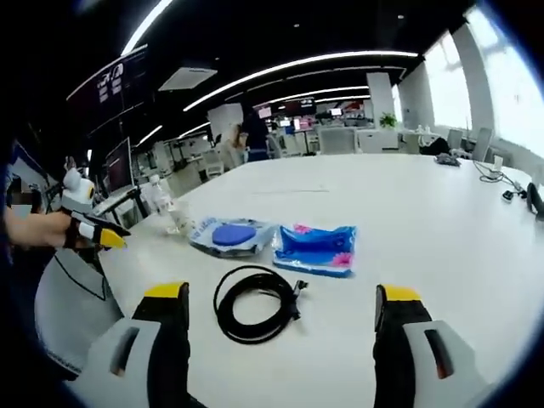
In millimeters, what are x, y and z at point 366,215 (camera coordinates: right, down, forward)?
(193, 18, 367)

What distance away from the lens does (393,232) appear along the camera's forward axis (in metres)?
0.292

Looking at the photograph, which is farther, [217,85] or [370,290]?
[217,85]

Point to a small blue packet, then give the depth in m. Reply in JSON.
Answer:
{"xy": [317, 248], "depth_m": 0.282}

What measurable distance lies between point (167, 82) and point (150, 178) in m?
3.294

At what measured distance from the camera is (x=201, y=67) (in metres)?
2.220

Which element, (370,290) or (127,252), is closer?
(370,290)

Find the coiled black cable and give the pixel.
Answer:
[256,302]

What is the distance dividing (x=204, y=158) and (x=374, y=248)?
144.28 inches

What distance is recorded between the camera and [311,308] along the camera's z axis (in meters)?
0.198

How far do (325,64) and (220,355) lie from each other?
18.494 feet

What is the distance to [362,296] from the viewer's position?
0.194 metres

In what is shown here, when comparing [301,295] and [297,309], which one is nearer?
[297,309]

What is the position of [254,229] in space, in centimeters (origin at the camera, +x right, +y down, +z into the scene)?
(-5.4, 4.7, 38.1)

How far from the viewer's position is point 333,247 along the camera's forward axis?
0.271 meters

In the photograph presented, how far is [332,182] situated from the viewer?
595 mm

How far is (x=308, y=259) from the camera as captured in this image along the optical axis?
272 mm

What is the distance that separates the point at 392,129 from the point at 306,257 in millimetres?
3488

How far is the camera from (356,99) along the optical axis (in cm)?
478.9
